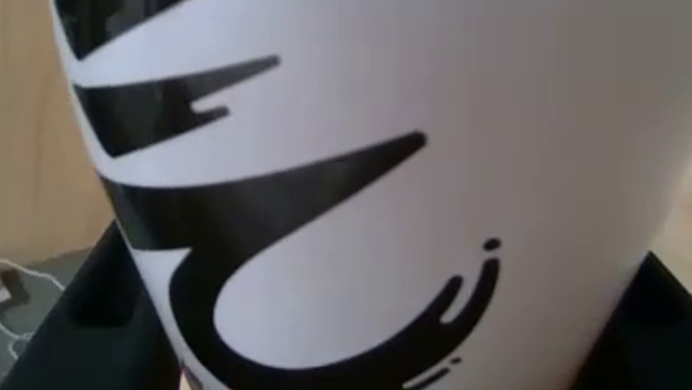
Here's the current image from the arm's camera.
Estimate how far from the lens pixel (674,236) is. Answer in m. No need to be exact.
0.50 m.
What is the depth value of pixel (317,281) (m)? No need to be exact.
0.06 m.
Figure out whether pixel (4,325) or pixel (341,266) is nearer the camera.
Pixel (341,266).
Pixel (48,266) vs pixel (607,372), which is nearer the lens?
Pixel (607,372).
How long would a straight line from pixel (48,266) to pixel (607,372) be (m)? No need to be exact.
1.57 m.
